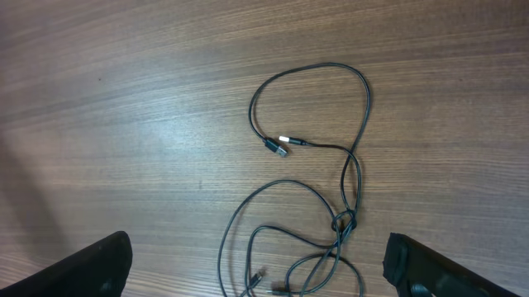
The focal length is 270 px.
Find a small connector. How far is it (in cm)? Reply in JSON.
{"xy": [270, 143], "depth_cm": 33.8}
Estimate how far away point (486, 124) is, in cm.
28.1
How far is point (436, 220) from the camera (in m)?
0.291
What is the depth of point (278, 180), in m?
0.342
